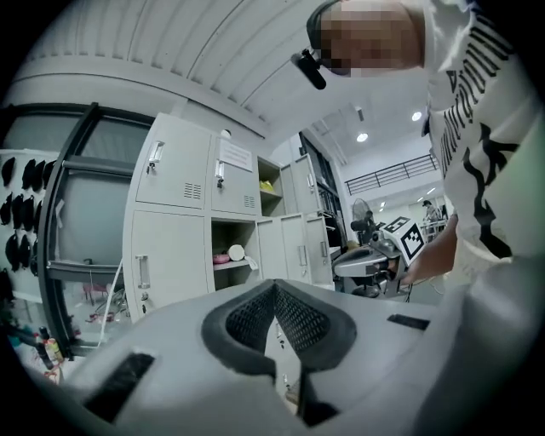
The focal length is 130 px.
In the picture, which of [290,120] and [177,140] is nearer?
[177,140]

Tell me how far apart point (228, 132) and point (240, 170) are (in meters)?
0.293

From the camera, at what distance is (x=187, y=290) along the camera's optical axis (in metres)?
0.378

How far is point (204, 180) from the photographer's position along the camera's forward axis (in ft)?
1.711

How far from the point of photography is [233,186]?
0.632 meters

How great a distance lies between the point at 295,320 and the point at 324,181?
4453mm

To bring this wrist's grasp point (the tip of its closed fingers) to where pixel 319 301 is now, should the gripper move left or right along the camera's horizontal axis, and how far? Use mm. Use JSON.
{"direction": "right", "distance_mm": 22}

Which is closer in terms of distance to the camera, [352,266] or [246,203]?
[352,266]

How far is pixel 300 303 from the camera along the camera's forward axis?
0.240 ft

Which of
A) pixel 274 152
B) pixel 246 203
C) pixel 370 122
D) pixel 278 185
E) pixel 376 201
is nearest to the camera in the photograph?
pixel 246 203

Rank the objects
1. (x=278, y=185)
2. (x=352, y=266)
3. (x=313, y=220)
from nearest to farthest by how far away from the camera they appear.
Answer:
(x=352, y=266) → (x=313, y=220) → (x=278, y=185)

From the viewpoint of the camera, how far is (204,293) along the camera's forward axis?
418 millimetres

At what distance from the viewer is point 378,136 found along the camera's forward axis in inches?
160.39

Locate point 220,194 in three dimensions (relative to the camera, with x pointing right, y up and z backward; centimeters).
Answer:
(-24.1, 10.4, -56.7)

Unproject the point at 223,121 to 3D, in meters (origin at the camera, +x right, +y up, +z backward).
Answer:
(-0.566, 1.115, -1.243)

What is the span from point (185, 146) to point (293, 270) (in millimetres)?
764

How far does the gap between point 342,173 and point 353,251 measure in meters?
6.929

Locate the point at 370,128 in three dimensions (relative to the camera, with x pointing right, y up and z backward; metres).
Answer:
(3.879, 3.534, -3.764)

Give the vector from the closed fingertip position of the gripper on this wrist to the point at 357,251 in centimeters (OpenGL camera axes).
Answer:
(18.4, -2.5, -14.6)

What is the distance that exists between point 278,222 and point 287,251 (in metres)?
0.147

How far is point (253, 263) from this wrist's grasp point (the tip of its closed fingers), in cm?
57.9

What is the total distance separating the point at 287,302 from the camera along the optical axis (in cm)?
8.6

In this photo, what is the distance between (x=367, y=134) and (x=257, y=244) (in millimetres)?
6378

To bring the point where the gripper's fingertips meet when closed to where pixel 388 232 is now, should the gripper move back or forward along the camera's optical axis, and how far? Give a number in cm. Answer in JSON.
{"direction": "forward", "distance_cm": 9.9}

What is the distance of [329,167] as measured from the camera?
533.9 cm

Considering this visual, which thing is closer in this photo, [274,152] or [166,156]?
[166,156]

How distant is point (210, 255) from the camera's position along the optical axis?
1.560ft
